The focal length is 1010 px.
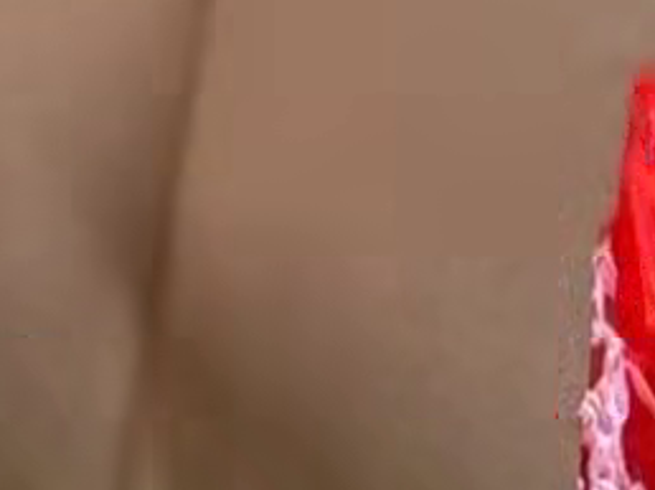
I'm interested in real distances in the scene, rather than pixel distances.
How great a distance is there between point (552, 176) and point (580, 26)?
0.014 m

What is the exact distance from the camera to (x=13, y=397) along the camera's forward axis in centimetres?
10.3

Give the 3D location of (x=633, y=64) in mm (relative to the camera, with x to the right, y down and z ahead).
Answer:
(25, -15, 86)

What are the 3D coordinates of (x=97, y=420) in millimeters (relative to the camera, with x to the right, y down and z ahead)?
(-25, 19, 108)

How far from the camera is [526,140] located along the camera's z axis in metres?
0.088

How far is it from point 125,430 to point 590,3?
0.065 meters

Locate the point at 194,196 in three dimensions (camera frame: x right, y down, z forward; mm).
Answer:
(-16, -6, 115)

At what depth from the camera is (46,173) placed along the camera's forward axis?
108 millimetres

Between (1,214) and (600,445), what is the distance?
0.063m

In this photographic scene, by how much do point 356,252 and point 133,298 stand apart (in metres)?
0.031

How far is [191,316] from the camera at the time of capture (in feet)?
0.359

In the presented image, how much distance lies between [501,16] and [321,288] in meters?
0.030

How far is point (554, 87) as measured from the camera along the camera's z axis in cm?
8.9

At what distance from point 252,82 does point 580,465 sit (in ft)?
0.184

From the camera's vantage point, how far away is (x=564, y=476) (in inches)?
3.15

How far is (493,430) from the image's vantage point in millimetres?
84

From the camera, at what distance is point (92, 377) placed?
4.27 inches

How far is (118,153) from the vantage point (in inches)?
4.48
